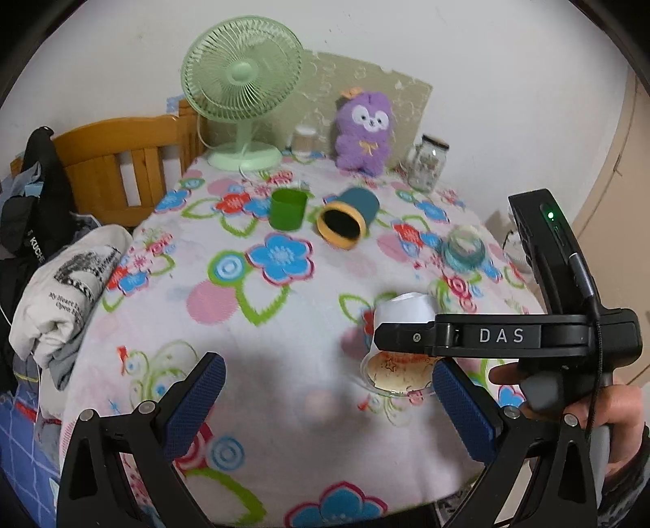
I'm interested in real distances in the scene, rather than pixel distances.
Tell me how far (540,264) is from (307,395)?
199 mm

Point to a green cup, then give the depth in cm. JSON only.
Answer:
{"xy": [287, 209], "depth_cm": 32.0}

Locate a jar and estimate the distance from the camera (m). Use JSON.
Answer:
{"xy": [427, 167], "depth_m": 0.528}

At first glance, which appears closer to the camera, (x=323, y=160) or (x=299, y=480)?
(x=299, y=480)

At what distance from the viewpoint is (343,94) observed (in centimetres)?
47.7

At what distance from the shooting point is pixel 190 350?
7.96 inches

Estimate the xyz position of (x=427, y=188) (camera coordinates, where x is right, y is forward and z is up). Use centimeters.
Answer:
(25.1, 56.3, 24.0)

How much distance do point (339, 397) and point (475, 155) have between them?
2.715 ft

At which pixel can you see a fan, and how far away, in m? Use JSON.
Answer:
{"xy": [242, 98], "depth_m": 0.323}

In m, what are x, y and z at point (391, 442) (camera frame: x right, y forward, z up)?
(0.056, 0.181, -0.139)

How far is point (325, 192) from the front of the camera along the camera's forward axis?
45.6 cm

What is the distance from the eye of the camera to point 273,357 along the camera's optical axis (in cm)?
21.9

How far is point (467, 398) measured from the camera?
7.4cm

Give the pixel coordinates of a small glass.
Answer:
(463, 248)

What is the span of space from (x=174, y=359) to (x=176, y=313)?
0.052 meters

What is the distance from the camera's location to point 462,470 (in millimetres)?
163

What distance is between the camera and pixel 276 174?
0.475 m

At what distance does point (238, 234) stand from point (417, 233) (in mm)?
298

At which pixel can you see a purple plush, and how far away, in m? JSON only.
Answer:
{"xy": [366, 134], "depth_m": 0.500}

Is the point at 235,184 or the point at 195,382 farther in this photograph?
the point at 235,184

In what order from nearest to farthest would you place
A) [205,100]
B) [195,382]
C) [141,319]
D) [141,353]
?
1. [195,382]
2. [141,353]
3. [141,319]
4. [205,100]

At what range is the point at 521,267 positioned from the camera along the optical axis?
2.337 feet
